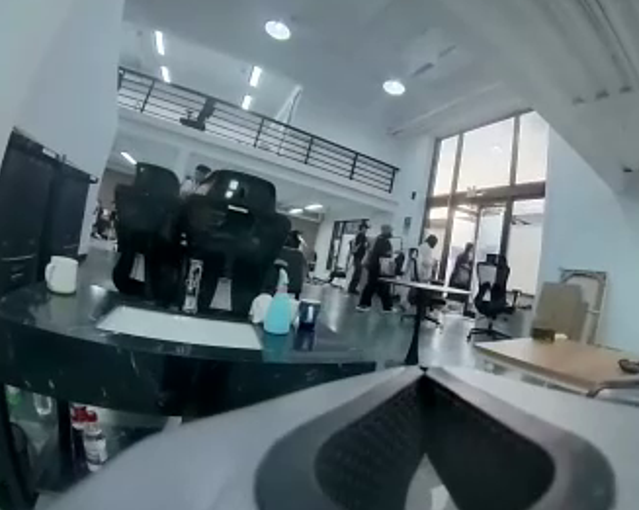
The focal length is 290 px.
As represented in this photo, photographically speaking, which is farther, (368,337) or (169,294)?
(368,337)

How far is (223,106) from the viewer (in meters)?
6.506

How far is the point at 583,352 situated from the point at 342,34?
21.477ft

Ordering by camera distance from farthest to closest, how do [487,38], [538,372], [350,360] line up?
[487,38]
[538,372]
[350,360]

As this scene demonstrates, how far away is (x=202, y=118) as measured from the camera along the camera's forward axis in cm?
610.0

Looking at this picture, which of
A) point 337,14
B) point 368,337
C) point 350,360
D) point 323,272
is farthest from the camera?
point 323,272

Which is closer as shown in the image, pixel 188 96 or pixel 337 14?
pixel 337 14

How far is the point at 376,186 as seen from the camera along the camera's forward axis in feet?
24.492

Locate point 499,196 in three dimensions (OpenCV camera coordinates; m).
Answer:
(3.344, -1.086, 4.768)

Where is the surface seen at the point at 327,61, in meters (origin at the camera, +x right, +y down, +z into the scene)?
(-0.063, -4.519, 6.228)

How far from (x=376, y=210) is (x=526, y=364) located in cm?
663.4

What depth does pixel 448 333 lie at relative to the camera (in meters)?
4.015

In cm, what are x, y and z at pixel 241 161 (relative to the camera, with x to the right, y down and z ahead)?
(-171.7, -193.3, 628.5)

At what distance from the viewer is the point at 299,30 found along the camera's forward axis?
17.533ft

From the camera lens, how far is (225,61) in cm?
632.4

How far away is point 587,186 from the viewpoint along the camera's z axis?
9.891ft

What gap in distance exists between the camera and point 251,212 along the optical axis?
1461 mm

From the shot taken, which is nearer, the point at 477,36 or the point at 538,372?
the point at 538,372

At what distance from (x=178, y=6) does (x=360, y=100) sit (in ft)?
15.632

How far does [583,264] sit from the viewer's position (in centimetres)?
302.8

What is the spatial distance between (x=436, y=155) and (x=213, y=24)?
598.6 centimetres

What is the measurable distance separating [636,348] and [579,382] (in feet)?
9.915

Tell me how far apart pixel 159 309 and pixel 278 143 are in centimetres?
638.1
